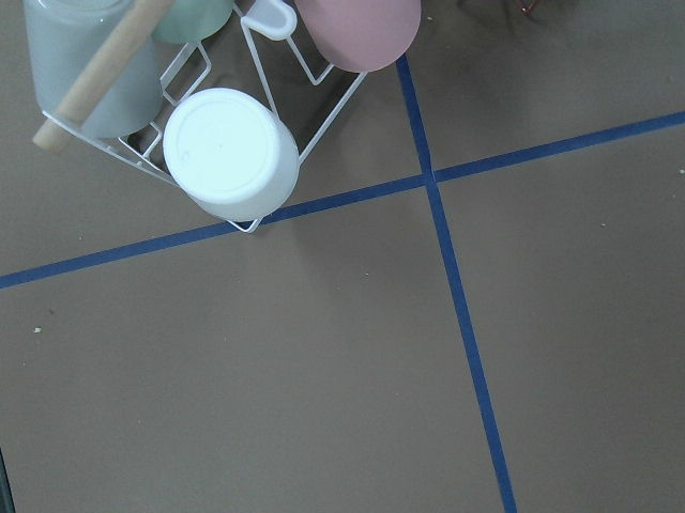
> the depth at the spot at 526,233?
402mm
> the depth at the spot at 135,137?
413mm
> Tell me how far it is between the spot at 100,402 and the spot at 58,202.
171mm
> How far into the scene is the spot at 2,40, counting from the camera?
419mm
> Is the spot at 100,402 less than 900mm away from where the picture was taken? (Y/N)
Y
> How far into the scene is the spot at 630,43, counting from the camera?
401mm
> How far is the spot at 135,137 from the spot at 630,43?
412mm
